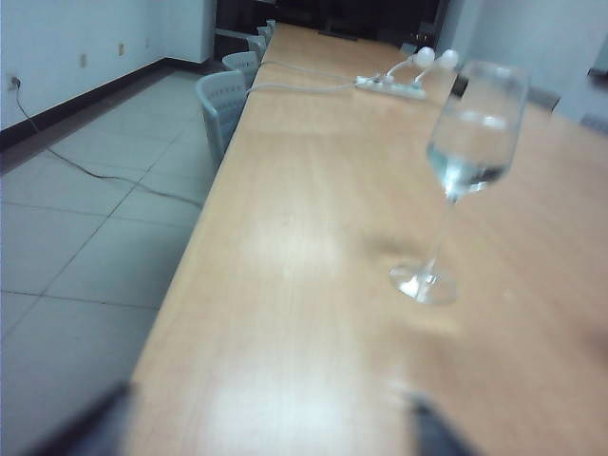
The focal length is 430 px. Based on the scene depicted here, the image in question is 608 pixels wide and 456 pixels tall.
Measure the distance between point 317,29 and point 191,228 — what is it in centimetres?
373.0

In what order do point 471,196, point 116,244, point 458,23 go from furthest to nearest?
point 458,23 > point 116,244 > point 471,196

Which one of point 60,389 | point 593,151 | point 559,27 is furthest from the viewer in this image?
point 559,27

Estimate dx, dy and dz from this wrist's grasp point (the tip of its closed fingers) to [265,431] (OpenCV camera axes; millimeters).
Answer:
(-20, 90, 178)

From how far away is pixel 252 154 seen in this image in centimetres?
75.5

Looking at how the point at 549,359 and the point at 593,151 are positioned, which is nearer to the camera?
the point at 549,359

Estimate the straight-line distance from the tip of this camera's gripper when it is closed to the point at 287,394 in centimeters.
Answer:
22.1

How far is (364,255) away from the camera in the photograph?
1.646 feet

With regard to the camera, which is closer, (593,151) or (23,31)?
(593,151)

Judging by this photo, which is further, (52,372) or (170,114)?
(170,114)

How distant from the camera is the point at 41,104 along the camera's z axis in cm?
265.1

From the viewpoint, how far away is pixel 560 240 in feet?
2.144

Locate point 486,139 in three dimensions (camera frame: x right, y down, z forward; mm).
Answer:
(147, -76, 364)

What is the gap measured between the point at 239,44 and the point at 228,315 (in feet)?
18.859

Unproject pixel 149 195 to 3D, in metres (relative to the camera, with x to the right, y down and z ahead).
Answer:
(-0.837, -0.175, 2.229)

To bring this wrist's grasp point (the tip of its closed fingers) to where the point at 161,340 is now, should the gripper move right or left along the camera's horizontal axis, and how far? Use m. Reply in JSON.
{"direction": "left", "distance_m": 0.103}

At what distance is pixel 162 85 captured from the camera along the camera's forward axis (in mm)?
4472

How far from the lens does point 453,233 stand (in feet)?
1.991

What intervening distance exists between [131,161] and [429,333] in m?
2.525

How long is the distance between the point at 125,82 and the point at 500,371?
4.215m

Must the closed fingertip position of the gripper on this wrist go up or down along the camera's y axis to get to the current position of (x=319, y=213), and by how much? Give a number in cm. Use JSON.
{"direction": "up", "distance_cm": 6.0}

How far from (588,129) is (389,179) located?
147.9 cm

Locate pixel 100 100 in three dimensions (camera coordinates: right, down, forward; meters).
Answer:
(-1.709, -1.041, 3.501)

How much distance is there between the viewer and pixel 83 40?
3.048 metres

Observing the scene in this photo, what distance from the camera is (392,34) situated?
17.079 ft

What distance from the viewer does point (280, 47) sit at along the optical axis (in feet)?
7.974

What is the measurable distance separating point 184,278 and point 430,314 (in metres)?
0.236
